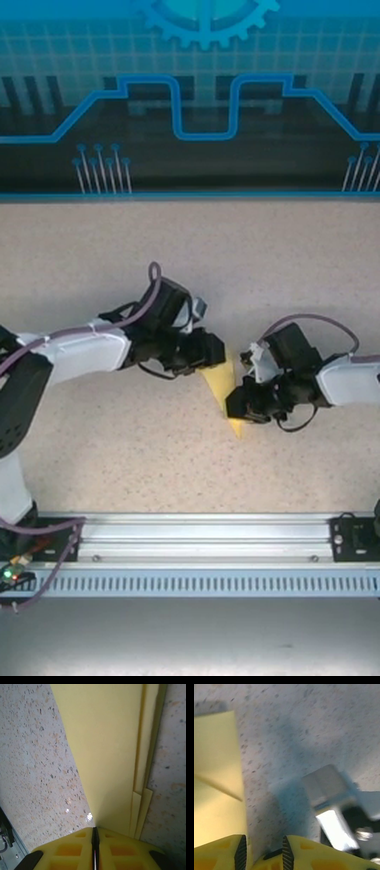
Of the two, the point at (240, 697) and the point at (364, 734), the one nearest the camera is the point at (240, 697).
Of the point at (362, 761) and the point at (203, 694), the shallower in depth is the point at (203, 694).
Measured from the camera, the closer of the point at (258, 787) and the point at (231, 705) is the point at (231, 705).
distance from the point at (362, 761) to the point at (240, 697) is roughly 22.5 centimetres
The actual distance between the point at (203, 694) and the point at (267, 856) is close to 13.3 centimetres.
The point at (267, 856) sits 17.5 centimetres from the camera.
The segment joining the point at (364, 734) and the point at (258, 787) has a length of 19.1 centimetres.
